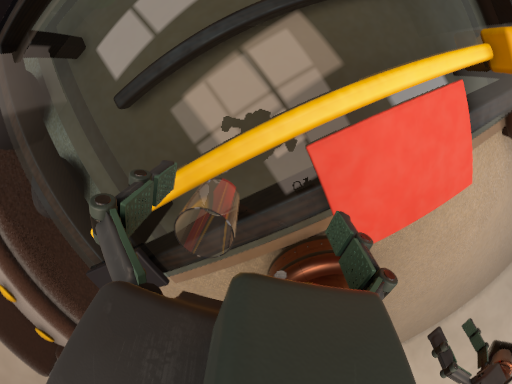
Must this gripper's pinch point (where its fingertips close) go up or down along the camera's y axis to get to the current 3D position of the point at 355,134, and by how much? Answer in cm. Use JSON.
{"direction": "up", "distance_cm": 9.2}

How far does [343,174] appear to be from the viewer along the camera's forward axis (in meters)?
0.310

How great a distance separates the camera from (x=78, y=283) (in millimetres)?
873

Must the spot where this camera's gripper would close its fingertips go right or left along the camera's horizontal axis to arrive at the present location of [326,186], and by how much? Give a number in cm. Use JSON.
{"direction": "right", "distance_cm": 11.1}

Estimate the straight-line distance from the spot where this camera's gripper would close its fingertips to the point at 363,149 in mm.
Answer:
216

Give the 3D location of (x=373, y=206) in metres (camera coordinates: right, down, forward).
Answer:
(0.207, 0.026, 0.333)

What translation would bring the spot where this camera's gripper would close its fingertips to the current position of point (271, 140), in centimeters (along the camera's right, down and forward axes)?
(2.0, -7.4, 10.0)

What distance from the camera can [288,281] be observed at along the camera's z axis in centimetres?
3.3

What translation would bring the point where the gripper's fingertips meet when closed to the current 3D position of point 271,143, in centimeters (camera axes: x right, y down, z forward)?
(2.0, -7.1, 10.3)

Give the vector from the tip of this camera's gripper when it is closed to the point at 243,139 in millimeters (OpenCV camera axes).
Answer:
(-17, -76, 102)

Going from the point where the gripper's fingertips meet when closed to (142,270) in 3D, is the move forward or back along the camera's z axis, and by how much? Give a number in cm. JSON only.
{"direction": "back", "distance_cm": 10.7}

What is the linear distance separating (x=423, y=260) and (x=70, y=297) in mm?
2176

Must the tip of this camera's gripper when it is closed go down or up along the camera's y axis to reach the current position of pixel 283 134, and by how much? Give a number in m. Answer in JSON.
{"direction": "up", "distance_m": 0.082}

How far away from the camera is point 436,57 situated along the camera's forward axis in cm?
20.2

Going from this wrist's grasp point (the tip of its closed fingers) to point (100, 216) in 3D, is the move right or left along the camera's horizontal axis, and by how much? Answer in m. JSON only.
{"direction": "left", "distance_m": 0.076}

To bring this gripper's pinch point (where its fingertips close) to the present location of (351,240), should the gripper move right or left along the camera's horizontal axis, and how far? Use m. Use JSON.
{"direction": "right", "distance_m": 0.073}

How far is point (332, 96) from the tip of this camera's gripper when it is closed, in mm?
182

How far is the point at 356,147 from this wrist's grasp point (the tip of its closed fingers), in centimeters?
20.7

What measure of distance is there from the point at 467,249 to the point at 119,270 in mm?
1979

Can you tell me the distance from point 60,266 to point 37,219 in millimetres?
311
